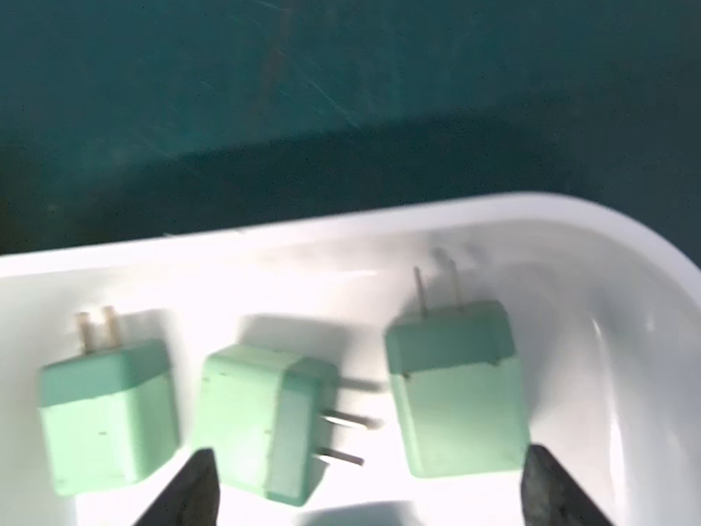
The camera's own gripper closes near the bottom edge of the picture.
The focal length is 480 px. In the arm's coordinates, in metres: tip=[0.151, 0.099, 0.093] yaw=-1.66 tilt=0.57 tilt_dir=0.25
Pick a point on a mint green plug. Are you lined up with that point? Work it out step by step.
Mint green plug: at (452, 350)
Spot straight below the gripper: (400, 398)
Gap right in the picture ≈ 0.017 m
Gap up in the picture ≈ 0.015 m
Picture right, in the arm's axes = (cos(yaw), sin(yaw)) = (cos(-1.66), sin(-1.66)) = (-0.089, -0.996)
Picture up, in the arm's axes = (-sin(yaw), cos(yaw)) = (0.996, -0.089)
Move = gap right × picture right + gap up × picture up = 0.017 × (-0.089, -0.996) + 0.015 × (0.996, -0.089) = (0.013, -0.018) m
New position = tip + move = (0.151, 0.099) + (0.013, -0.018) = (0.164, 0.081) m
Length of the move = √(0.013² + (-0.018)²) = 0.022 m
Lined up (within 0.02 m)? 0.022 ≥ 0.02, so no
